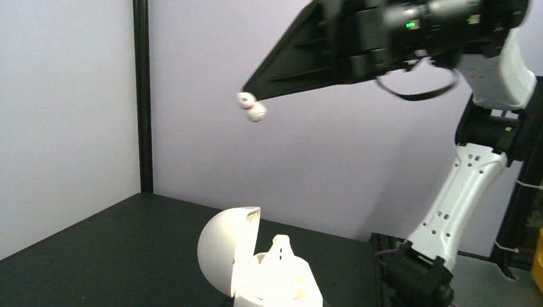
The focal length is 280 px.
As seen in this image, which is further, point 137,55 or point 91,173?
point 137,55

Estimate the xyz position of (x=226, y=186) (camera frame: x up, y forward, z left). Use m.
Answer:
(-0.094, 0.852, 0.143)

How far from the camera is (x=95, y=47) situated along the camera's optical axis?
0.675 metres

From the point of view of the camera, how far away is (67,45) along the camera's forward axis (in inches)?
24.03

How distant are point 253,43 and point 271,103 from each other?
0.534 ft

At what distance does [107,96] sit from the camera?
734 millimetres

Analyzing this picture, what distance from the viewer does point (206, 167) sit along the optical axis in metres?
0.858

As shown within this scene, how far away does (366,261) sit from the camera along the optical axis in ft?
2.085

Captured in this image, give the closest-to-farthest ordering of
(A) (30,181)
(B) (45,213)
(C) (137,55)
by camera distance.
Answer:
(A) (30,181)
(B) (45,213)
(C) (137,55)

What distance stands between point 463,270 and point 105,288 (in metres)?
0.744

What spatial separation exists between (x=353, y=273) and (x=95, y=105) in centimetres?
74.0

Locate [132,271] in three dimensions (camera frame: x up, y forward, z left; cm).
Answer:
(-22.6, 53.9, 27.6)

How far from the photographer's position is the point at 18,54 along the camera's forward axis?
1.733ft

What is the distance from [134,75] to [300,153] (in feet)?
1.749

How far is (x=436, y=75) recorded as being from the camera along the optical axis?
2.063 feet

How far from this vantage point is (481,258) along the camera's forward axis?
68.3cm

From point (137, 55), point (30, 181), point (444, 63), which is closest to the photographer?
point (444, 63)

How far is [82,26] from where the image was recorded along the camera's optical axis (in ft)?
2.080

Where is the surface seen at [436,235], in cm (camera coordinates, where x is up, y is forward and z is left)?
(-11.7, 40.8, -24.0)

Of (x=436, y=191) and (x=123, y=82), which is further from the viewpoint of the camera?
(x=123, y=82)

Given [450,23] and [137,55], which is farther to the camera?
[137,55]

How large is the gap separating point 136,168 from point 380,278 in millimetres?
759

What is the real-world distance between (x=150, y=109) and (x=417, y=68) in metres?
0.748
